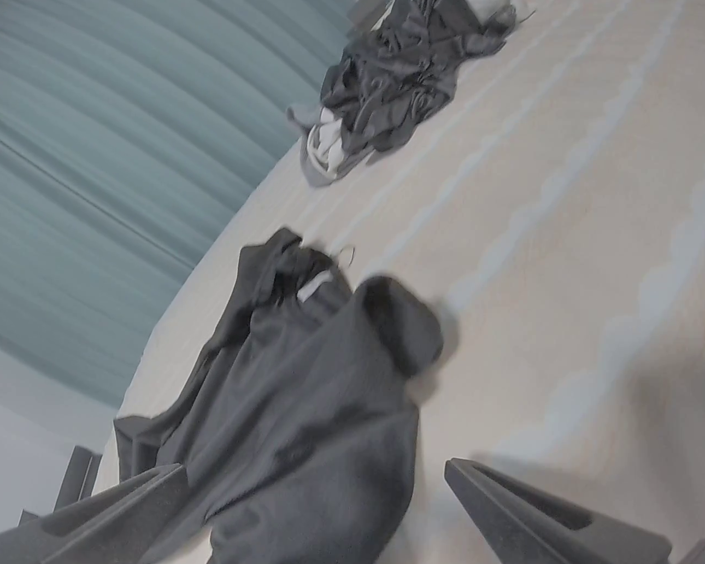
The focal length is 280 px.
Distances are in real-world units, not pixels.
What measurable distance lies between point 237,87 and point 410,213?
146.6cm

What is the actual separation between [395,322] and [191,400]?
11.36 inches

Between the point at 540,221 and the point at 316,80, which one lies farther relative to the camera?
the point at 316,80

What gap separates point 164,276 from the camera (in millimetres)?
1493

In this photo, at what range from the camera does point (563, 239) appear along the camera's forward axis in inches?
4.85

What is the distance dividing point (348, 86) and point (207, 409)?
1.350 feet

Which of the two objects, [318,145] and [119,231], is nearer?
[318,145]

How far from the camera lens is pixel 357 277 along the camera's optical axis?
22.1 cm

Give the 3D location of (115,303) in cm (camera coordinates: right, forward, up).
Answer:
(-152.4, 144.6, -8.7)

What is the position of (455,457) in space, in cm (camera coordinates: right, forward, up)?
(4.3, 9.7, -6.7)

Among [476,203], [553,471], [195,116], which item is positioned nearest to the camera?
[553,471]

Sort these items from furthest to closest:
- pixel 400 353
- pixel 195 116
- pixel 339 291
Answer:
pixel 195 116 → pixel 339 291 → pixel 400 353

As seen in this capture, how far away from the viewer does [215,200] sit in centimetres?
141.4

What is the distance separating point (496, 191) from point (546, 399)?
130 mm

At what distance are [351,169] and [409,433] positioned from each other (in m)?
0.353

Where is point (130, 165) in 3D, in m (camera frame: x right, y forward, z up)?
(-1.119, 1.172, 0.660)

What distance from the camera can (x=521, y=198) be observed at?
156 mm

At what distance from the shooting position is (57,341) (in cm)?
137.3

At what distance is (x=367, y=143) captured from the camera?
12.50 inches

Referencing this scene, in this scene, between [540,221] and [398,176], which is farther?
[398,176]

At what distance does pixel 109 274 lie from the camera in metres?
1.360

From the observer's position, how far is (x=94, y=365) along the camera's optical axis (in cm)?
156.6

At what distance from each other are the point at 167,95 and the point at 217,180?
0.517m
